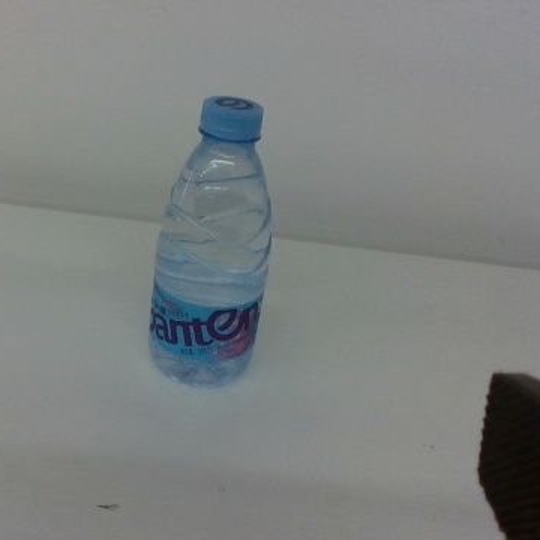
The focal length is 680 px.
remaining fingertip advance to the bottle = 22.9 centimetres
